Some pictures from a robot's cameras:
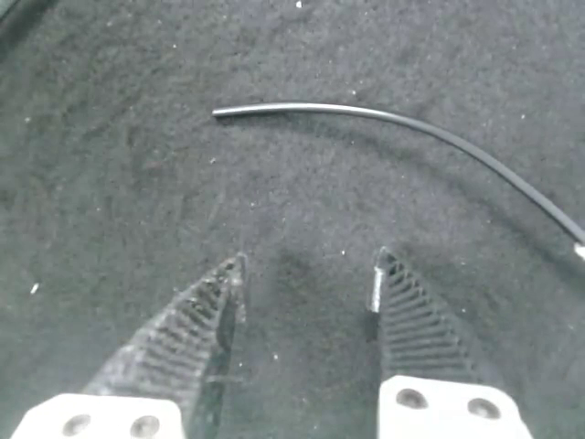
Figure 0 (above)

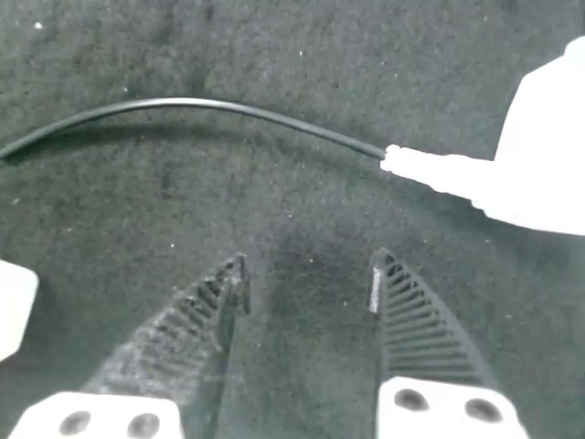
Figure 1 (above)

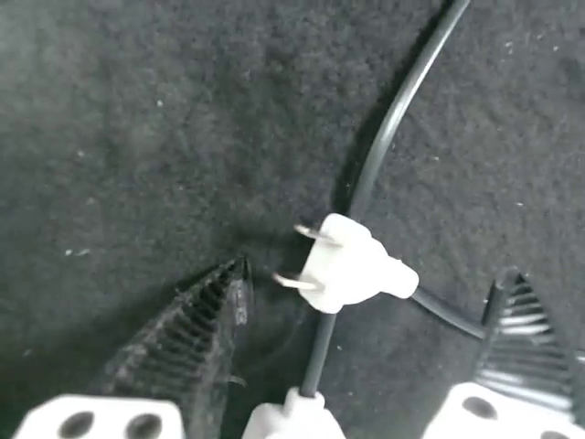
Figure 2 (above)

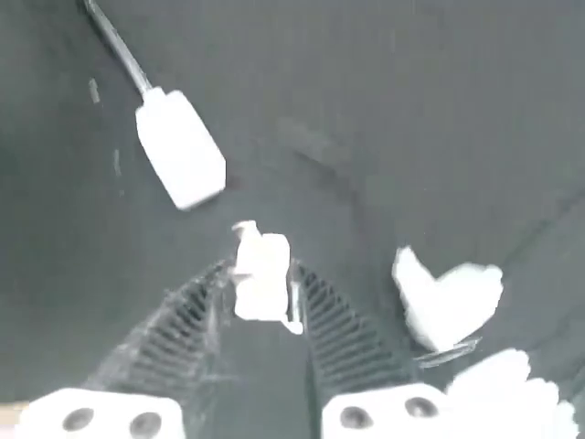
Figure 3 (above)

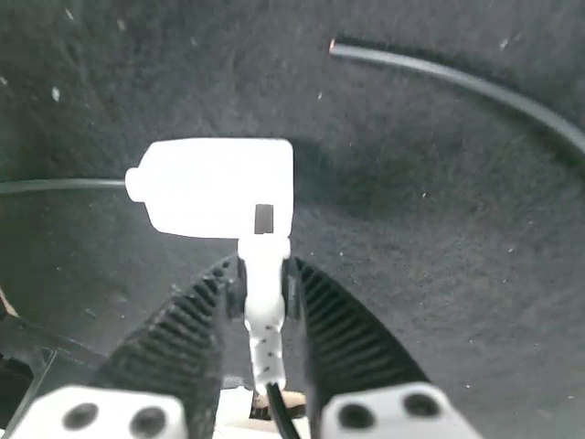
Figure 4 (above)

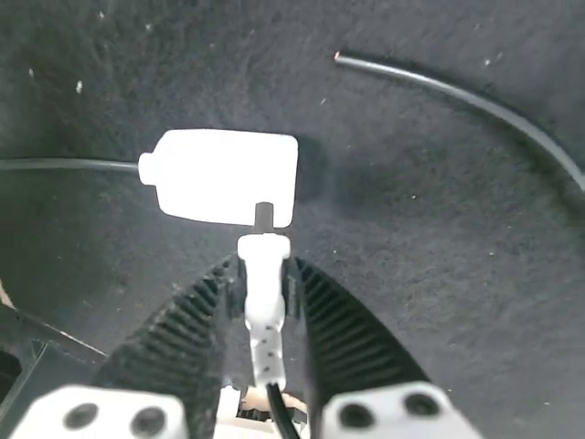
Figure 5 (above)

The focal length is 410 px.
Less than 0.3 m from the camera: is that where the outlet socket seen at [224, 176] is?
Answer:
Yes.
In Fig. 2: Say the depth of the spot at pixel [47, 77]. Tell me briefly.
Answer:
The depth is 0.093 m.
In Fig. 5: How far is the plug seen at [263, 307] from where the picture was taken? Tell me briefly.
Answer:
The depth is 0.125 m.
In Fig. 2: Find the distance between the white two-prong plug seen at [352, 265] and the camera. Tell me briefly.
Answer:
That's 0.110 m.
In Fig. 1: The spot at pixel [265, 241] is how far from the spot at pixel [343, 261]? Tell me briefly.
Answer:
0.027 m or so.
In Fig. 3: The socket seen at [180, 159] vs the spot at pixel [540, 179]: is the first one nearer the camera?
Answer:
Yes.
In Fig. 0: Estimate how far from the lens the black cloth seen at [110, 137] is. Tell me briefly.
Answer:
Its depth is about 0.136 m.
